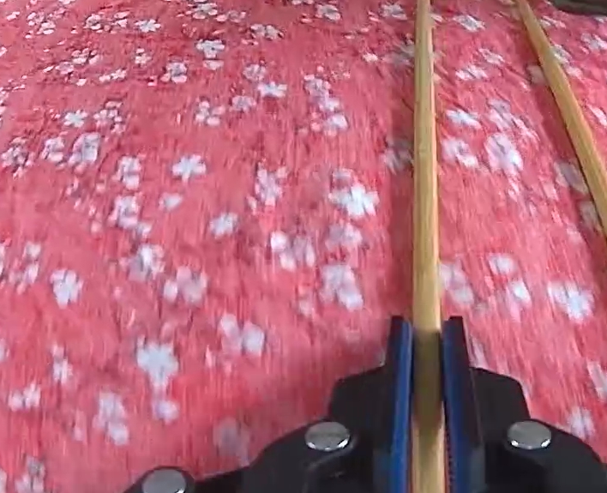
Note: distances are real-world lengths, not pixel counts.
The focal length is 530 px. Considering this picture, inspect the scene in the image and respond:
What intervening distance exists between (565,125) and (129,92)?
0.163 meters

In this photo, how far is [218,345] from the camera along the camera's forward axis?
0.134m

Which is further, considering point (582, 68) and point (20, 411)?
point (582, 68)

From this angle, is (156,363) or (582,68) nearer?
(156,363)

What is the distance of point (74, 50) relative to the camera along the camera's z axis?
214mm

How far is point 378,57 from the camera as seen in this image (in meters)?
0.191

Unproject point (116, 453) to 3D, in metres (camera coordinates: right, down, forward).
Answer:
(-0.049, 0.051, 0.120)

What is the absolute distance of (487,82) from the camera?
179 mm

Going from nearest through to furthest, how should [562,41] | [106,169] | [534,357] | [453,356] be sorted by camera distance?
[453,356] → [534,357] → [106,169] → [562,41]

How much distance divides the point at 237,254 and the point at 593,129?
0.129 metres

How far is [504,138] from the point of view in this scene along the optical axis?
0.536ft

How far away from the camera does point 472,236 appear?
0.473 feet

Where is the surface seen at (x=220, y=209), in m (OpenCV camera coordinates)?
(-0.025, -0.011, 0.157)

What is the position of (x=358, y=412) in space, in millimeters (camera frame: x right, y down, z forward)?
(9, 29, 89)

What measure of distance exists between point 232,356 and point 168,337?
0.061 feet

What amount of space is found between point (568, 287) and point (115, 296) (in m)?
0.127

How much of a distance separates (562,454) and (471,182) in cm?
10.2

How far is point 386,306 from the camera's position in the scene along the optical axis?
0.135m

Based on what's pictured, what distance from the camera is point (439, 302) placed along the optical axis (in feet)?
0.441

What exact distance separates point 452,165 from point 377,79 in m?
0.048

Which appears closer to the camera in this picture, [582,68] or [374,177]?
[374,177]

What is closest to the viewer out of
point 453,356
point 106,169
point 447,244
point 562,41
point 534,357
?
point 453,356

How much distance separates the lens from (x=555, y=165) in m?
0.156
